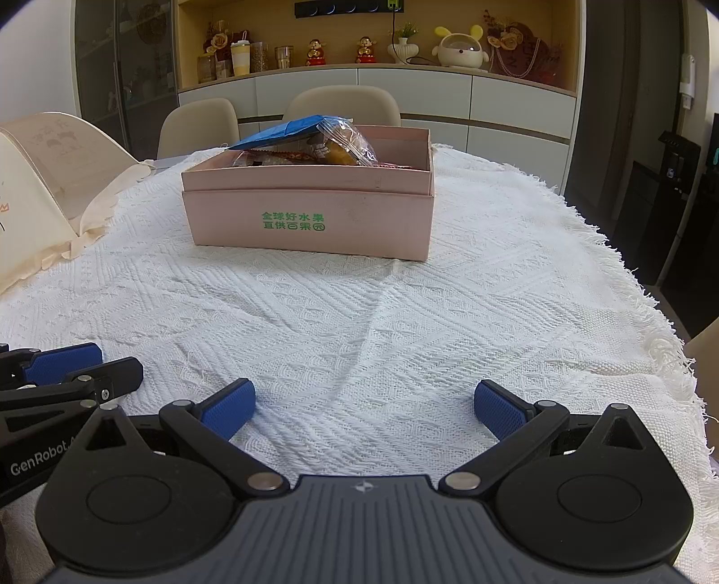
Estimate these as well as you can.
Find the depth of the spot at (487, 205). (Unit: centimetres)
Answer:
Depth: 32 centimeters.
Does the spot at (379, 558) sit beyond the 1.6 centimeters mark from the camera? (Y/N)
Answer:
Y.
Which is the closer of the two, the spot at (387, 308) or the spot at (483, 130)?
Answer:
The spot at (387, 308) is closest.
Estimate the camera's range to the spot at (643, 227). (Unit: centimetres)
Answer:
Around 135 centimeters.
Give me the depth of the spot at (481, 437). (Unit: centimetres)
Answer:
It's 13 centimeters away.
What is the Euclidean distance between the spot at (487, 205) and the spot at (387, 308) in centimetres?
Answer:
20 centimeters or so.
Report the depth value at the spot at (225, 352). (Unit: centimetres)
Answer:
I'd say 16 centimeters.
